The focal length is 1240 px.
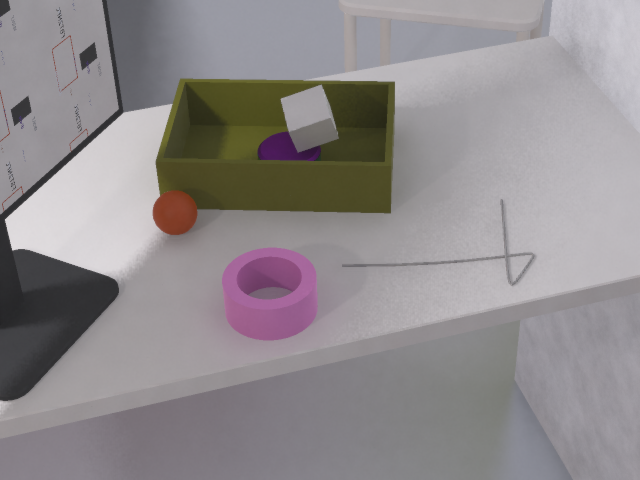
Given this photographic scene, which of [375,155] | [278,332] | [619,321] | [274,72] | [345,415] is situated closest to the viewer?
[278,332]

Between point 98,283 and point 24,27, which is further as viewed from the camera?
point 98,283

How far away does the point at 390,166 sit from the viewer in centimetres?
156.0

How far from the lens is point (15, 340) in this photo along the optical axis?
1.426 m

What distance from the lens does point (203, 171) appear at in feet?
5.202

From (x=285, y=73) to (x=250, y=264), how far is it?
195.0 centimetres

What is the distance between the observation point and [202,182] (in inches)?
62.87

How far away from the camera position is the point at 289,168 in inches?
61.93

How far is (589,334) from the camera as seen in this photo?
204.2 cm

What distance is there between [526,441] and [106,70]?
1200 mm

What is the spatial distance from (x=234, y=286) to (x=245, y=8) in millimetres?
2336

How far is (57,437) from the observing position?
2.361 metres

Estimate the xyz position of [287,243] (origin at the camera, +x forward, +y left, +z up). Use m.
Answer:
(1.565, 0.041, -0.004)

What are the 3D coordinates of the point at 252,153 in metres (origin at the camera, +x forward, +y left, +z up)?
(1.715, 0.093, 0.119)

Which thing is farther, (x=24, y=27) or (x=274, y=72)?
(x=274, y=72)

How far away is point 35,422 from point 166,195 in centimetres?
34.4

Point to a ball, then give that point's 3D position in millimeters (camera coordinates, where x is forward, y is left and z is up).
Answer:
(174,212), at (1546, 181, 34)

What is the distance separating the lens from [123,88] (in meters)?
3.322
